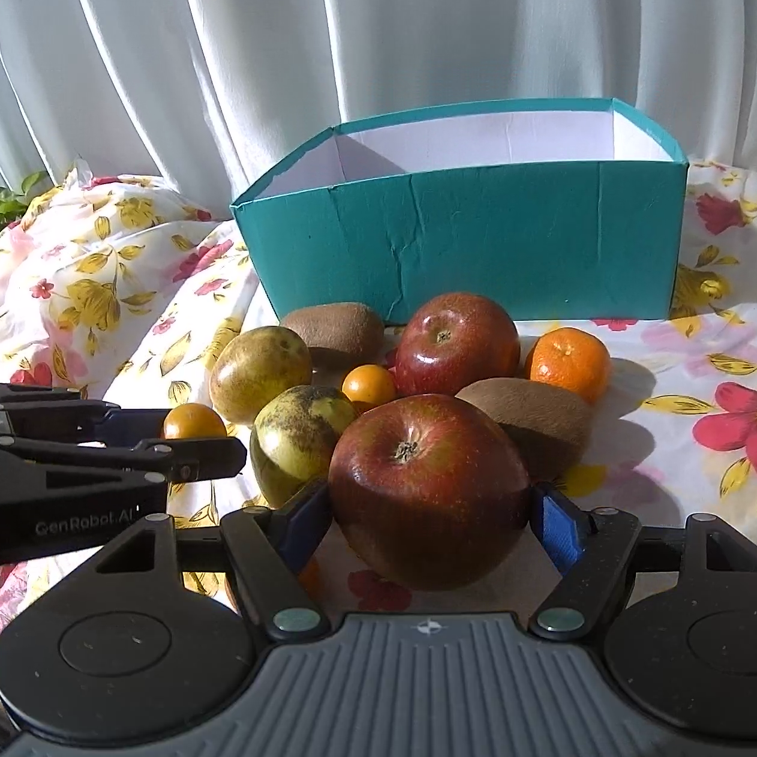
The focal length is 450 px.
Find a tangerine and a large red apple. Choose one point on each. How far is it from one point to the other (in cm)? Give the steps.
Tangerine: pixel (568, 362), depth: about 21.3 cm
Large red apple: pixel (429, 487), depth: about 11.6 cm
Difference in the image plane: about 7.8 cm
Depth difference = 21.3 - 11.6 = 9.7 cm
Straight-line distance = sqrt(difference in the image plane^2 + depth difference^2) = sqrt(7.8^2 + 9.7^2) = 12.4 cm
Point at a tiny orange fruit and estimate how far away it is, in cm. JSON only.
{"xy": [368, 385], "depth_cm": 23.8}
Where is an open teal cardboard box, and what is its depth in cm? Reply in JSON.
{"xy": [465, 242], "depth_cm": 25.1}
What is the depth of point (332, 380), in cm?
27.8
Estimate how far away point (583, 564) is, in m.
0.07
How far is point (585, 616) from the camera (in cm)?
5.6
